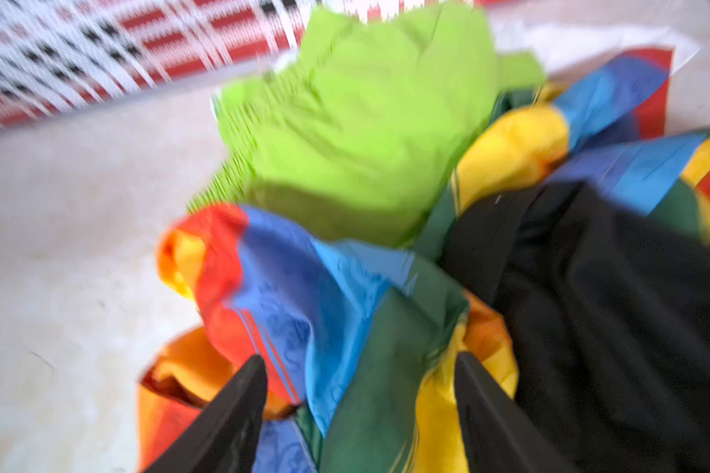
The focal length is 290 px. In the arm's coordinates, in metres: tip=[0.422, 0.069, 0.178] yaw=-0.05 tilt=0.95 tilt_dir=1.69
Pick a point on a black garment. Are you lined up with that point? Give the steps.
Black garment: pixel (643, 325)
Going straight down, the gripper lands at: (381, 369)
Offset right in the picture ≈ 0.102 m
Offset up in the picture ≈ 0.014 m
Picture right, in the arm's axes = (cos(yaw), sin(yaw)) = (cos(-0.05), sin(-0.05)) = (0.999, -0.050)
Picture up, in the arm's axes = (-sin(yaw), cos(yaw)) = (0.050, 0.999)
Move = offset right × picture right + offset up × picture up = 0.102 × (0.999, -0.050) + 0.014 × (0.050, 0.999) = (0.103, 0.009) m
New position = tip + move = (0.422, 0.069) + (0.103, 0.009) = (0.525, 0.078) m
Length of the move = √(0.103² + 0.009²) = 0.103 m
Lined up (within 0.02 m)? 0.103 ≥ 0.02, so no
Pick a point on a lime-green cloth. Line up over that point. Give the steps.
Lime-green cloth: pixel (348, 133)
Going straight down, the gripper lands at: (381, 369)
Offset right in the picture ≈ -0.020 m
Offset up in the picture ≈ 0.132 m
Picture right, in the arm's axes = (cos(yaw), sin(yaw)) = (cos(-0.05), sin(-0.05)) = (0.999, -0.050)
Picture up, in the arm's axes = (-sin(yaw), cos(yaw)) = (0.050, 0.999)
Move = offset right × picture right + offset up × picture up = -0.020 × (0.999, -0.050) + 0.132 × (0.050, 0.999) = (-0.013, 0.133) m
New position = tip + move = (0.422, 0.069) + (-0.013, 0.133) = (0.409, 0.202) m
Length of the move = √((-0.013)² + 0.133²) = 0.134 m
Lined up to begin with (within 0.02 m)? 0.134 ≥ 0.02, so no
